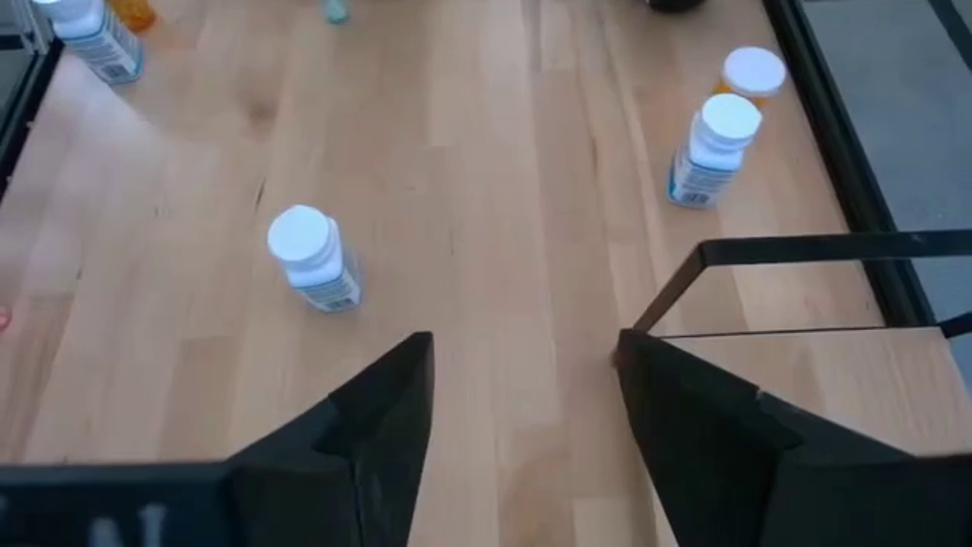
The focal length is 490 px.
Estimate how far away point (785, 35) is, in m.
0.46
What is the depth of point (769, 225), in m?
0.39
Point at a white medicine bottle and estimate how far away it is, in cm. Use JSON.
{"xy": [102, 43], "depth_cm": 44.0}
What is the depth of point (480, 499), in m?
0.32
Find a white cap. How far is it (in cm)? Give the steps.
Position in the image: (754, 69)
Edges: (723, 72), (785, 72)
Apparent size = 785 − 723 = 62 px
True size ≈ 4.6 cm
Distance = focal length × true size / apparent size = 490 × 4.6 / 62 = 36.4 cm
